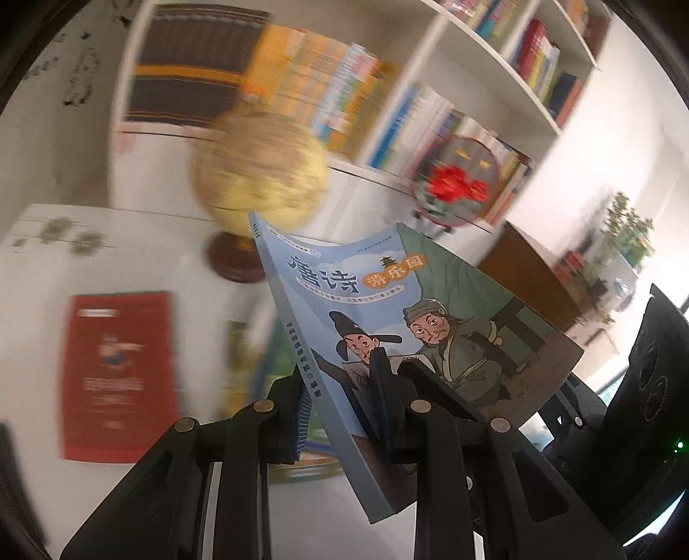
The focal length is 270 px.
The scene depth at the surface at [414, 313] is 6.4 inches.
The range from the camera to the surface at [535, 333] is 5.1 inches.
The straight-line distance between the surface at [201, 477] and the surface at [414, 313] is 5.7 inches.
The surface at [404, 439] lies at roughly 2.6 inches from the camera.
